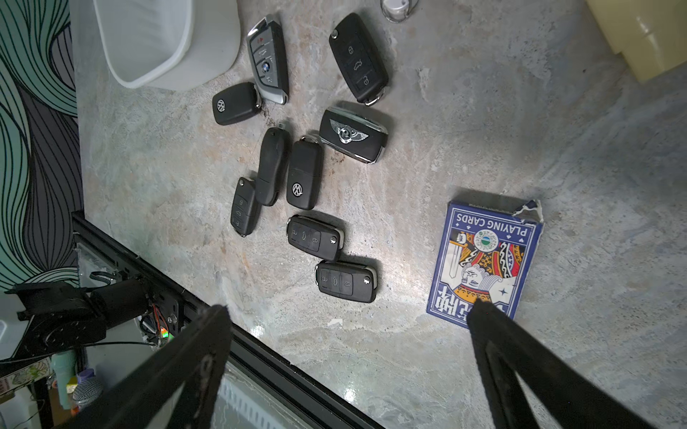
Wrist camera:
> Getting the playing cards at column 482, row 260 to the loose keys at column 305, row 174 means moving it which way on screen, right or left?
left
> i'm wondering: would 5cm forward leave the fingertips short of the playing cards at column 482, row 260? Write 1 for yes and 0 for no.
1
